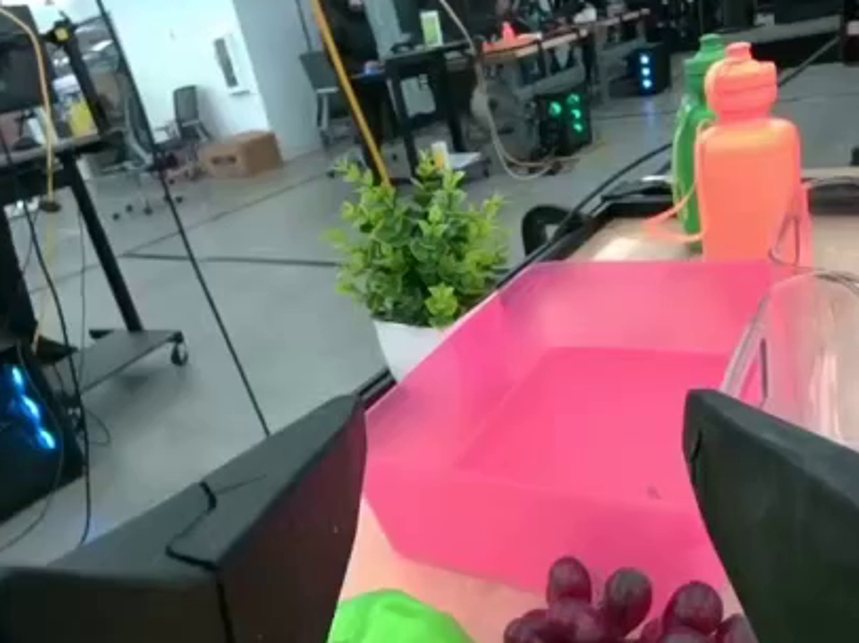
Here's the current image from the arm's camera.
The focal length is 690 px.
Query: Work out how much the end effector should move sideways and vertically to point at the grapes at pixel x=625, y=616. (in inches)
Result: right 2.0 in, down 5.5 in
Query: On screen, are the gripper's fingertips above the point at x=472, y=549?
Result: yes
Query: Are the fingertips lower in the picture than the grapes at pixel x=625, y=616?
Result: no
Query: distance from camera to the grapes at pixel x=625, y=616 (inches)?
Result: about 9.7 in
